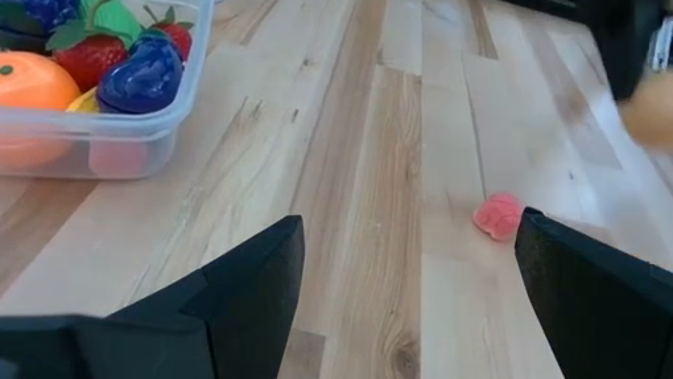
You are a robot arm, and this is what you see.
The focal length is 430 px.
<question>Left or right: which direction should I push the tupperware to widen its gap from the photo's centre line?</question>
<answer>Left.</answer>
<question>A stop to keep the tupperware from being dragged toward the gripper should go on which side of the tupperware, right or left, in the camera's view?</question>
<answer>Right.</answer>
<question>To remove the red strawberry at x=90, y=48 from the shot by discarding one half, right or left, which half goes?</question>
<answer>Left.</answer>
